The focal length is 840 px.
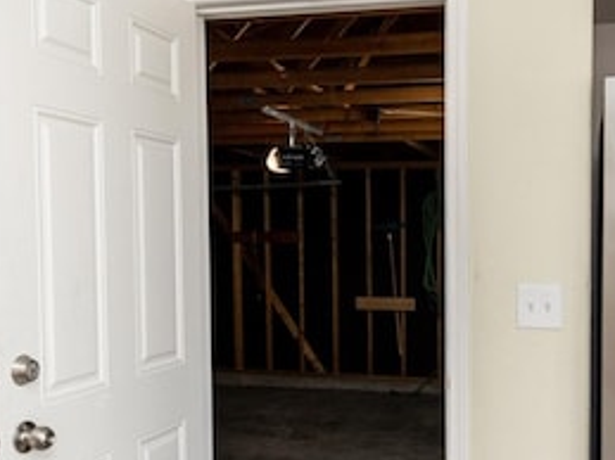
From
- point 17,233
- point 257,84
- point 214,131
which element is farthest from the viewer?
point 214,131

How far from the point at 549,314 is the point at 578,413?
0.29 m

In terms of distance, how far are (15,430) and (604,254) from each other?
1.50m

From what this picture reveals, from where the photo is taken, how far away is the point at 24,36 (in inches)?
75.4

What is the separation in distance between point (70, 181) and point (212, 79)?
3635mm

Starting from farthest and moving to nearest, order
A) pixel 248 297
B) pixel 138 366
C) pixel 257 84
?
pixel 248 297 → pixel 257 84 → pixel 138 366

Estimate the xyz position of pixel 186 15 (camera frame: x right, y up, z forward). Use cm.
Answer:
(-35, 63, 265)

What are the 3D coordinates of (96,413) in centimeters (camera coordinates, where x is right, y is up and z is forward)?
(-52, -46, 209)

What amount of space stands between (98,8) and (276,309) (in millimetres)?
7484

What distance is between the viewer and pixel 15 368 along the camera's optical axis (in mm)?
1800

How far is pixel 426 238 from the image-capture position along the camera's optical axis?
28.8 ft

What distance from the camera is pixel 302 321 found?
943 centimetres

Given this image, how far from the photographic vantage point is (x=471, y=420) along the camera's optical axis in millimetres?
2352

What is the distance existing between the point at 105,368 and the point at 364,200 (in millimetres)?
7021

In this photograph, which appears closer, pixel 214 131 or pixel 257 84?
pixel 257 84

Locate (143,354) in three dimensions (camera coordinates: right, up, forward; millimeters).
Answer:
(-448, -349, 2331)

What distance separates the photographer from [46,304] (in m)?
1.93

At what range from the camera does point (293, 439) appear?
6693 millimetres

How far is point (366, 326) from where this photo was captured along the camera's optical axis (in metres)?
9.15

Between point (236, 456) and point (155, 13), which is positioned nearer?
point (155, 13)

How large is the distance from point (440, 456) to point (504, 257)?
3994 millimetres

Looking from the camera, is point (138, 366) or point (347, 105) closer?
point (138, 366)

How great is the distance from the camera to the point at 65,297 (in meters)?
2.00
